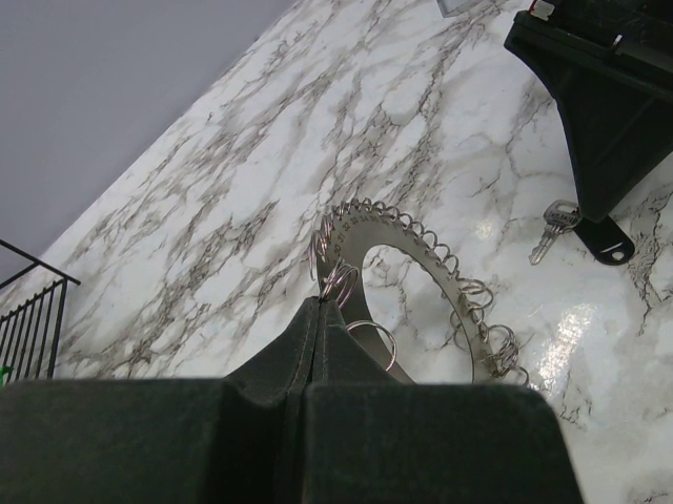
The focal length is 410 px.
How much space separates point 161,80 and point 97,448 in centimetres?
69.2

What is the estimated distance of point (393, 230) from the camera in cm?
23.0

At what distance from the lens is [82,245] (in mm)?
545

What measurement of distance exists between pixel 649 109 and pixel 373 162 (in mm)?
225

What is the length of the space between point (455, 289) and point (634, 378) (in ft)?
0.346

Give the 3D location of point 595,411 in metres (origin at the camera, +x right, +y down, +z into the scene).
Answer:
(0.133, 0.080, 0.211)

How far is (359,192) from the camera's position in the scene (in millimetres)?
375

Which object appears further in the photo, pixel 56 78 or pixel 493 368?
pixel 56 78

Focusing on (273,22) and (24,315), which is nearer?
(24,315)

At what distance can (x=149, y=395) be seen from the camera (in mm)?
33

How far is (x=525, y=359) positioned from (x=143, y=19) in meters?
0.635

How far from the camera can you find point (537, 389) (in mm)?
228

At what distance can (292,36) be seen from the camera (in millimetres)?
626

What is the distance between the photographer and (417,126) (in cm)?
39.0

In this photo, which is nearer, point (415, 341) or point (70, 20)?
point (415, 341)

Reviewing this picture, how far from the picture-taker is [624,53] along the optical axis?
0.188 meters

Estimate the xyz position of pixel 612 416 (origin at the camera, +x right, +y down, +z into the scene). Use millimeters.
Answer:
(139, 81, 207)

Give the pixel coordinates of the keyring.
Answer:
[421,243]
